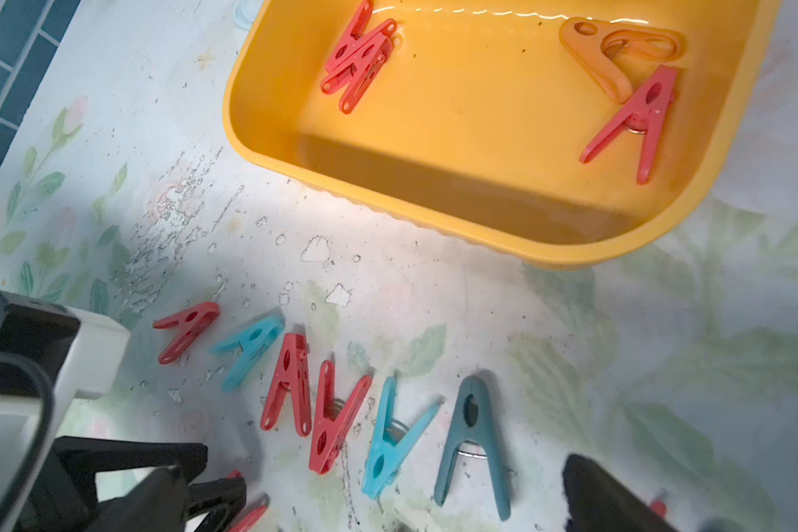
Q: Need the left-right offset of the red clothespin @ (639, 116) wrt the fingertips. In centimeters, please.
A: 13.7 centimeters right.
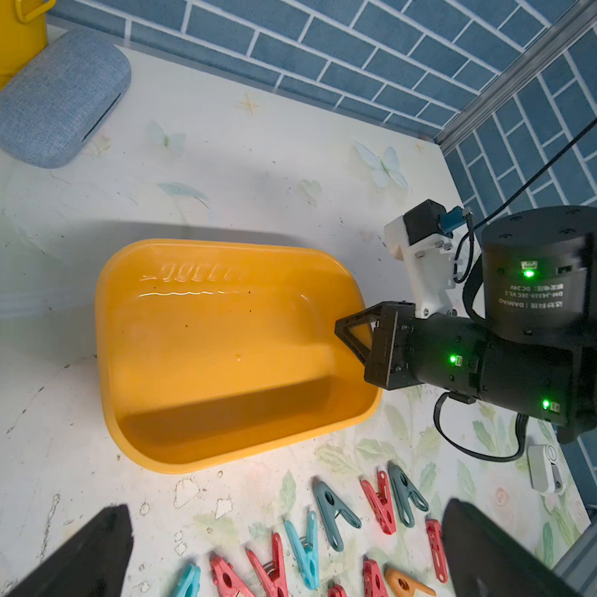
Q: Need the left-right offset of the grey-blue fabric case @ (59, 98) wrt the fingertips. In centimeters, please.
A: 19.6 centimeters left.
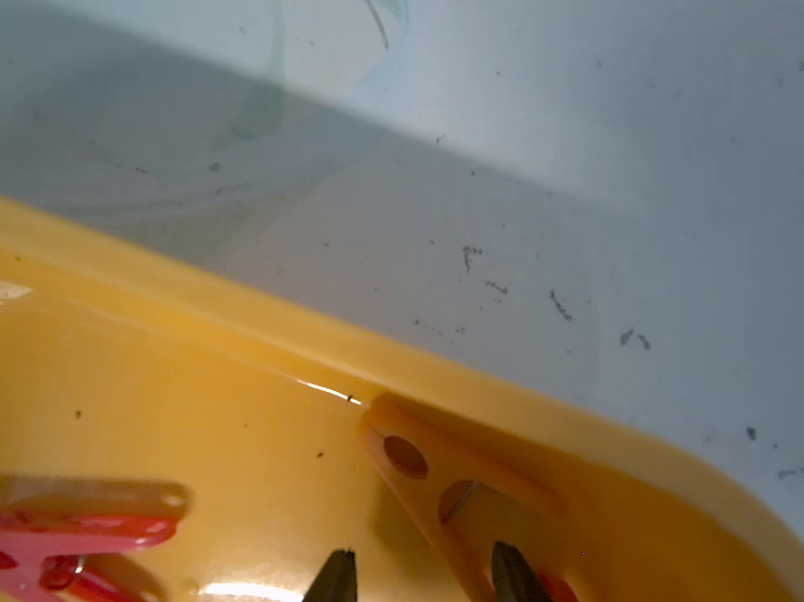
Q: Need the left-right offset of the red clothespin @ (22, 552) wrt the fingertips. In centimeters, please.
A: 10.9 centimeters left.
